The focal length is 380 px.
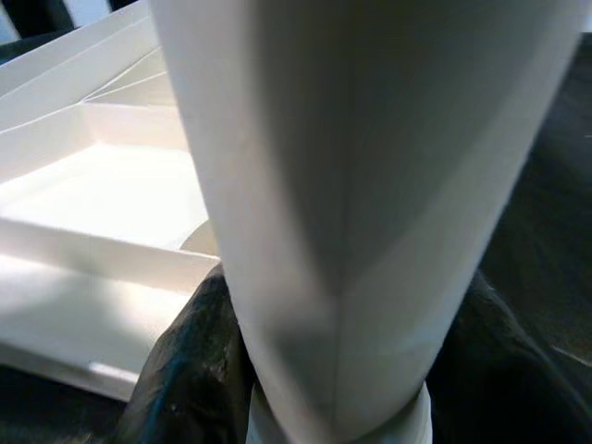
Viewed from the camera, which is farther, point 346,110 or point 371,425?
point 371,425

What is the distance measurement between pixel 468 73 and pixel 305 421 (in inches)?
2.29

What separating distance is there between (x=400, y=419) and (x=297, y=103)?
2.20 inches

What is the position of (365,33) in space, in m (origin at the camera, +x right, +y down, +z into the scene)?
(0.007, -0.019, 0.039)

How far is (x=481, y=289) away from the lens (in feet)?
0.21

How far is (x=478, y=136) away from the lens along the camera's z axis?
4.9cm

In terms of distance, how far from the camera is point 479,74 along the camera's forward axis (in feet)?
0.14

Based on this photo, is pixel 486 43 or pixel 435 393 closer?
pixel 486 43

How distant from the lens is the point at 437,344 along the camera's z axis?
0.06 m

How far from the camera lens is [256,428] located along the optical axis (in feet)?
0.23

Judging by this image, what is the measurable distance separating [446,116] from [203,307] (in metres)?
0.05

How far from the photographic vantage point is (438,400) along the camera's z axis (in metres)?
0.06

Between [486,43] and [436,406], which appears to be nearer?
[486,43]

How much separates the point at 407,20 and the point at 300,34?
0.01 metres

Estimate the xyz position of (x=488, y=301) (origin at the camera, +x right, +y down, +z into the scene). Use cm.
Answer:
(3.2, 1.4, 6.2)

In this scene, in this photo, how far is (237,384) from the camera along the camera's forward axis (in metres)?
0.06

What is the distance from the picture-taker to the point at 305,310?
5.2 centimetres

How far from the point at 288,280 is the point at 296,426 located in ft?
0.10

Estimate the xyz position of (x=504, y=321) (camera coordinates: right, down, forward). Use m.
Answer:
(0.033, 0.017, 0.060)

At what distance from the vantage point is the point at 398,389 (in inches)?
2.38

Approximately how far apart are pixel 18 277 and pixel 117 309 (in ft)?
0.18
